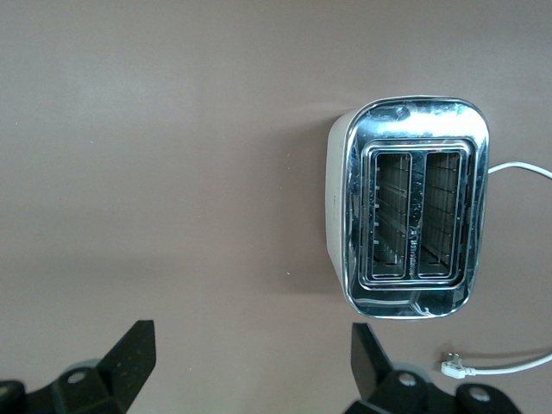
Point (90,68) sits 19.9 in from the camera.
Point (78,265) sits 22.3 in from the camera.
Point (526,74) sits 19.7 in from the camera.
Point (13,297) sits 22.7 in from the camera.
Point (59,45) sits 19.7 in from the camera.
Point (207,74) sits 19.9 in from the camera.
